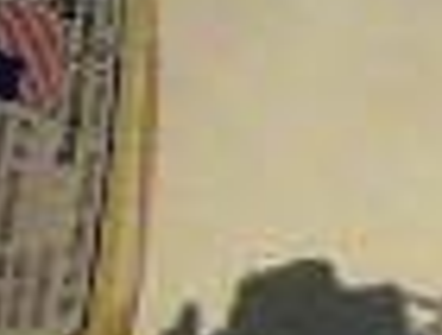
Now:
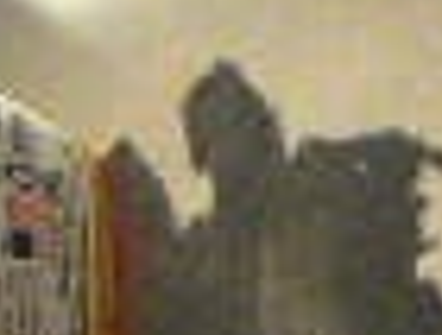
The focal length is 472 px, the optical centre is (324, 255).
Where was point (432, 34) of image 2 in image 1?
out of view
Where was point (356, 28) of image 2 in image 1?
out of view
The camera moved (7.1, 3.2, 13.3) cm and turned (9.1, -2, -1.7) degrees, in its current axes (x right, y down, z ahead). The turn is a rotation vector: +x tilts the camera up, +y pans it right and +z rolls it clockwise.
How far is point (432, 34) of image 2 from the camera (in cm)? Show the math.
Match in image 1: out of view, so can't triangulate
Depth ≈ 8.1 cm
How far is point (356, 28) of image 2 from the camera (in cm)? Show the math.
Match in image 1: out of view, so can't triangulate
Depth ≈ 9.0 cm
